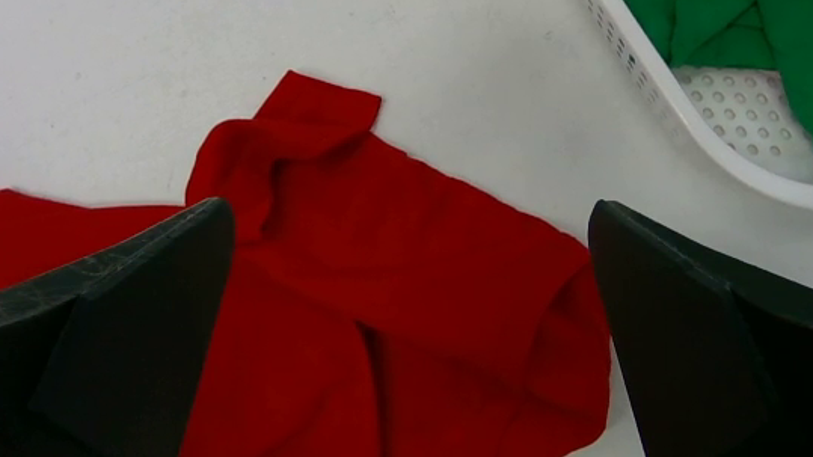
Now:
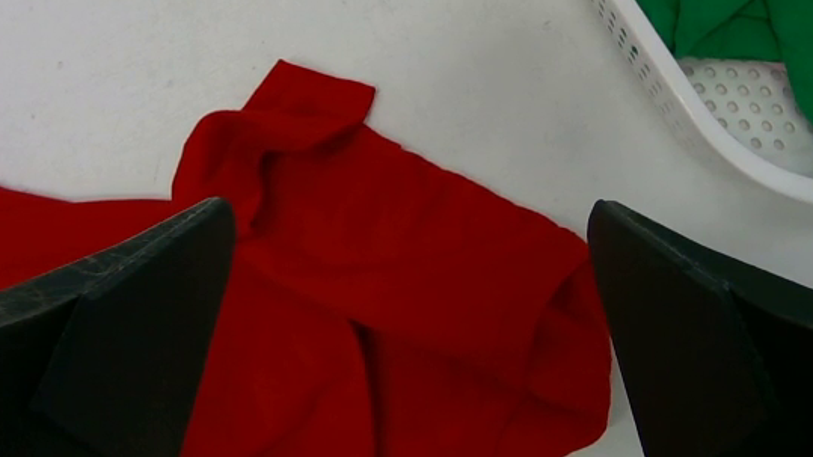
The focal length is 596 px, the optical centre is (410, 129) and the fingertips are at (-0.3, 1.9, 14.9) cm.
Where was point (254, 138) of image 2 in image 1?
[265, 146]
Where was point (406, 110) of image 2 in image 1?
[412, 119]
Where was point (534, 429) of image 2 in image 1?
[535, 428]
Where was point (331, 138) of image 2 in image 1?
[338, 145]
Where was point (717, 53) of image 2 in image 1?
[713, 62]
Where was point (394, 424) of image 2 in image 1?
[399, 424]
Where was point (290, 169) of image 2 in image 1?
[299, 176]
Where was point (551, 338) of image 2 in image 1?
[551, 340]
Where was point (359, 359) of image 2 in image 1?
[365, 360]
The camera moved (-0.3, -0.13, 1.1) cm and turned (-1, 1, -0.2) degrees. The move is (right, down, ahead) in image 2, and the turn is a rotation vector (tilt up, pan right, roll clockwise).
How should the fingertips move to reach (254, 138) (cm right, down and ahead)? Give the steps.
In image 1: (265, 146)
Lens distortion: small
Without the rotation = (265, 146) rotated by (1, -1, 0.2) degrees = (254, 135)
Parallax in y = 135 - 138 = -3 px, too small to triangulate
Estimated depth ≈ 33.2 cm
Right of the camera = (x - centre x) × depth / focal length = (254 - 410) × 33.2 / 596 = -8.7 cm
Down from the camera = (y - centre y) × depth / focal length = (138 - 129) × 33.2 / 596 = 0.5 cm
From the fingertips = (right, down, depth) - fingertips = (-8.7, 0.5, 33.2) - (-0.3, 1.9, 14.9) = (-8.4, -1.4, 18.3) cm
If I closed now, would that point be between the fingertips? no
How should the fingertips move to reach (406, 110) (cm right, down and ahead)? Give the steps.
In image 1: (412, 119)
Lens distortion: small
Without the rotation = (412, 119) rotated by (1, -1, 0.2) degrees = (402, 109)
Parallax in x = 402 - 406 = -4 px, too small to triangulate
Estimated depth ≈ 36.3 cm
Right of the camera = (x - centre x) × depth / focal length = (406 - 410) × 36.3 / 596 = -0.2 cm
Down from the camera = (y - centre y) × depth / focal length = (110 - 129) × 36.3 / 596 = -1.2 cm
From the fingertips = (right, down, depth) - fingertips = (-0.2, -1.2, 36.3) - (-0.3, 1.9, 14.9) = (0.1, -3.1, 21.4) cm
If I closed now, would that point be between the fingertips? no
